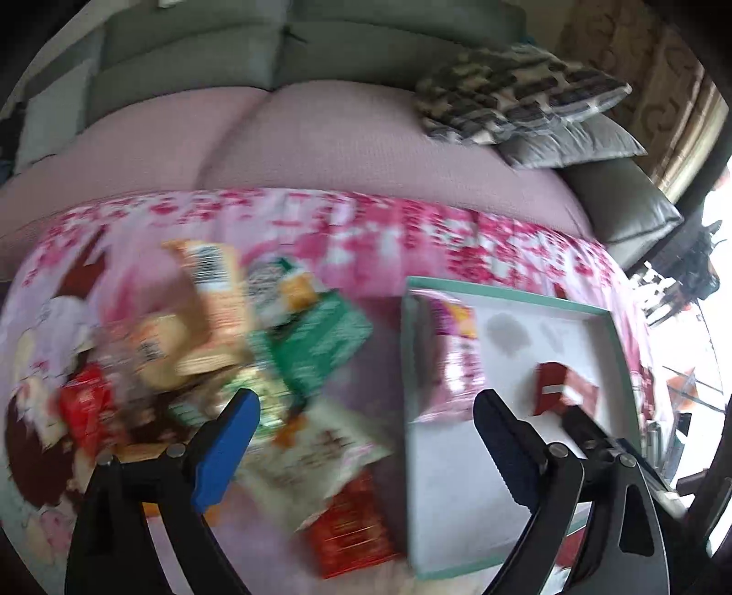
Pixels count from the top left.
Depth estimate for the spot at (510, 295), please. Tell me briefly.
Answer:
Close to 0.247m.
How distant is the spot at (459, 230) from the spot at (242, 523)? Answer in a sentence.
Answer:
I get 0.360m.
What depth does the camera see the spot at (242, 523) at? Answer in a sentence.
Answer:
I'd estimate 0.141m.
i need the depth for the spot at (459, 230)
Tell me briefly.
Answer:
Approximately 0.314m.
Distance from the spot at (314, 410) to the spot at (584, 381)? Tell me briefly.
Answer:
Somewhere around 0.249m.
